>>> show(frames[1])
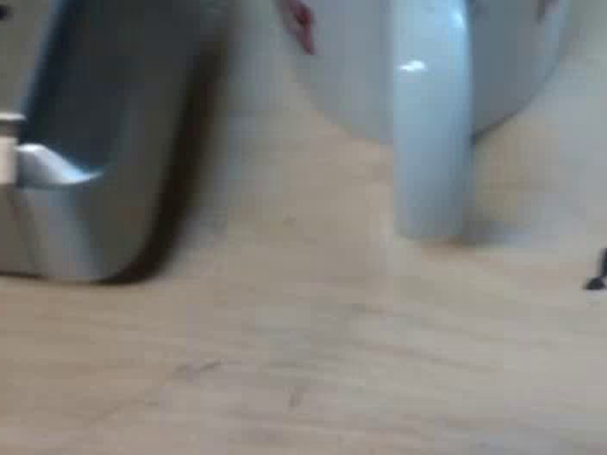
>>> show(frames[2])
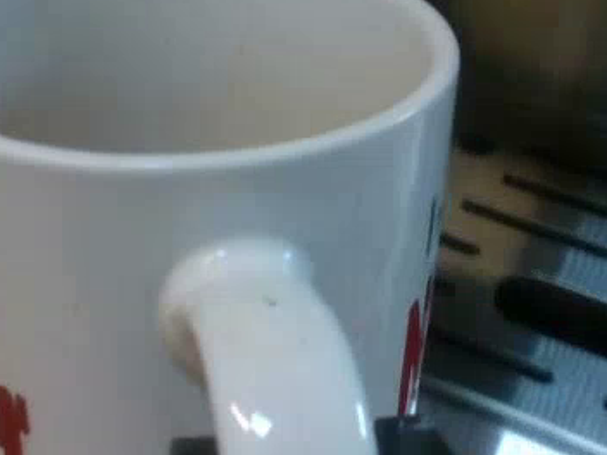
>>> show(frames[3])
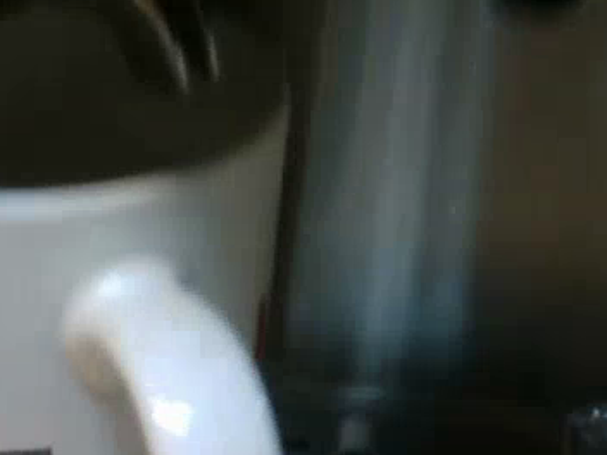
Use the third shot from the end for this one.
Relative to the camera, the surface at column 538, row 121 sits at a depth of 11.8 inches.
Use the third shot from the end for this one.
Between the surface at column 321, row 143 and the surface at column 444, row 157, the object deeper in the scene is the surface at column 321, row 143.
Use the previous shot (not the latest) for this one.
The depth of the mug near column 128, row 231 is 4.8 inches.
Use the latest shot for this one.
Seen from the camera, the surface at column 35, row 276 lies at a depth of 5.7 inches.
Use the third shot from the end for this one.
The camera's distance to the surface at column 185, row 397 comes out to 10.9 inches.
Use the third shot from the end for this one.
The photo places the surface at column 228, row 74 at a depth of 12.7 inches.
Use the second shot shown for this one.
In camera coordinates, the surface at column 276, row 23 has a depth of 7.2 inches.
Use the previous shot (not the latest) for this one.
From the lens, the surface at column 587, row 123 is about 12.3 inches away.
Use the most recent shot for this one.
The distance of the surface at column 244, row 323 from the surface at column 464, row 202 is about 2.5 inches.
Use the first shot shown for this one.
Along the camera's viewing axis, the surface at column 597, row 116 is 11.8 inches out.
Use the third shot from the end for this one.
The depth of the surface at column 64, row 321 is 11.5 inches.
